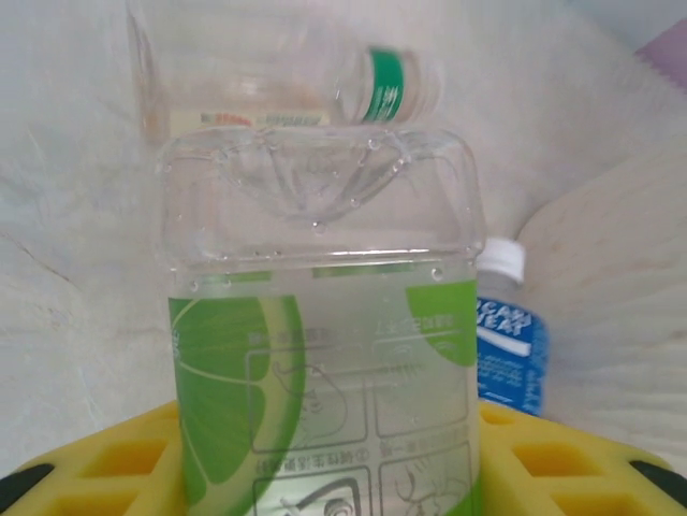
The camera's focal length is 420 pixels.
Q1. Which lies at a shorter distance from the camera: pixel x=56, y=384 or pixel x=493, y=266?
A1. pixel x=56, y=384

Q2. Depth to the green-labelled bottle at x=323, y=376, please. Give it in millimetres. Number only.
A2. 57

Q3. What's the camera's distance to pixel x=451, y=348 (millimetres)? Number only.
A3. 62

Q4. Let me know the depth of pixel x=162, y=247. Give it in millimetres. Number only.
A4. 204

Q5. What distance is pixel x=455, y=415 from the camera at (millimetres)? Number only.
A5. 63

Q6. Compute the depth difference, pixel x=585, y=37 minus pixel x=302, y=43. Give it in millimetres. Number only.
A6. 119

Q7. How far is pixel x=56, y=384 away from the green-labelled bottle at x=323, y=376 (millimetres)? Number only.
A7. 171

